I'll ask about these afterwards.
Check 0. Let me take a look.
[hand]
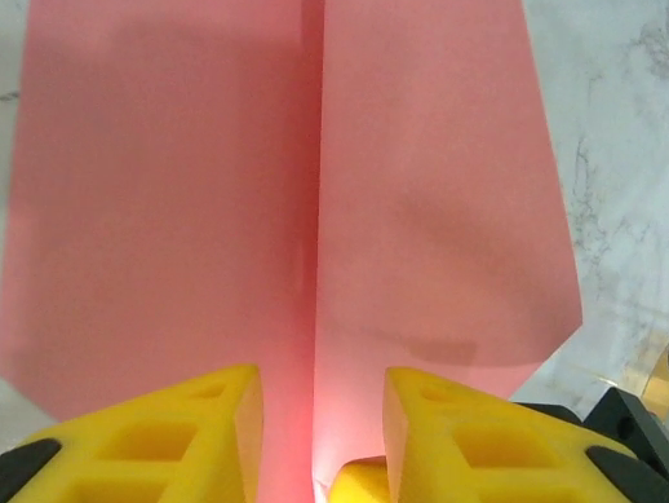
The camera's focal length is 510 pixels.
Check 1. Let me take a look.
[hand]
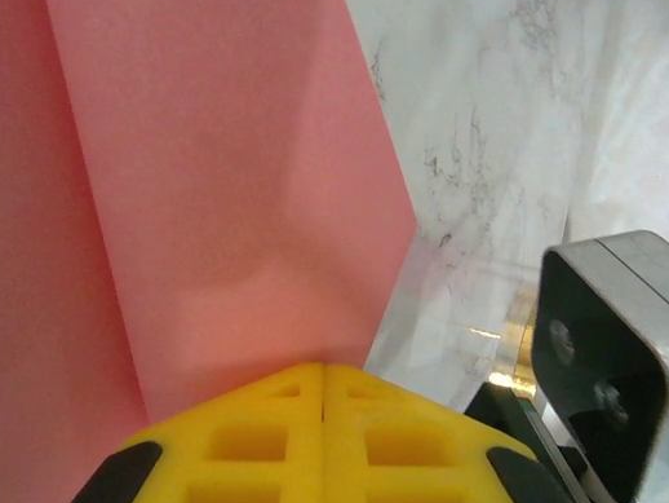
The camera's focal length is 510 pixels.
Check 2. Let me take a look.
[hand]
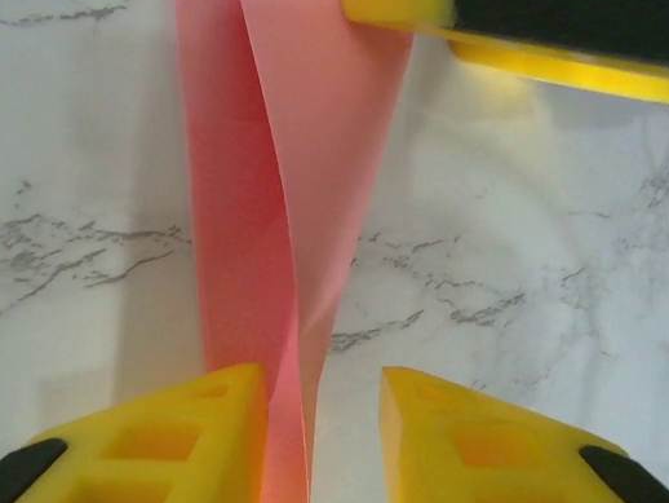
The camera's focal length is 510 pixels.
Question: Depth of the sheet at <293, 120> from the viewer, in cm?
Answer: about 9.2 cm

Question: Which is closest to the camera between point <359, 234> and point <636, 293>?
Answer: point <359, 234>

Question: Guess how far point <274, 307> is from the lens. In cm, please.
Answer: about 9.7 cm

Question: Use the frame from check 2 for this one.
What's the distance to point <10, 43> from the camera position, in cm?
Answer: about 7.3 cm

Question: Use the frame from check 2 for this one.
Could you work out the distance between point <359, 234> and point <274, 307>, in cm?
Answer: about 2.6 cm

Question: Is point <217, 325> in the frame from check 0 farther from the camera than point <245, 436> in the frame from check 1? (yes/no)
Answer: yes

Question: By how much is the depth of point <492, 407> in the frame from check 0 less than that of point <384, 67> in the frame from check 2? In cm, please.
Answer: 2.4 cm

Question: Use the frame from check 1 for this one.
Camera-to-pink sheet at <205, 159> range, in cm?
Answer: about 7.4 cm

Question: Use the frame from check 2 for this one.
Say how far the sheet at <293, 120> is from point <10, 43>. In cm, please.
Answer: about 4.6 cm

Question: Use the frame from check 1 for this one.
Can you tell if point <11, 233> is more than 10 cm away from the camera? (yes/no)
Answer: no

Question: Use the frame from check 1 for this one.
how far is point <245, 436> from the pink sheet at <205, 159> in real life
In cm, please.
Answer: about 4.0 cm

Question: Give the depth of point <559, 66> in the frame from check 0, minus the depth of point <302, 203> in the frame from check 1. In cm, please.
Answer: 12.1 cm

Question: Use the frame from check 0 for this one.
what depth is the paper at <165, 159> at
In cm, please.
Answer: about 10.0 cm

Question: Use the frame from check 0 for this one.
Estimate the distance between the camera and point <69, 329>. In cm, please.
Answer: about 9.5 cm

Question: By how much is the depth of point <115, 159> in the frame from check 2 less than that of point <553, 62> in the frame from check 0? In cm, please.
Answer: 11.9 cm

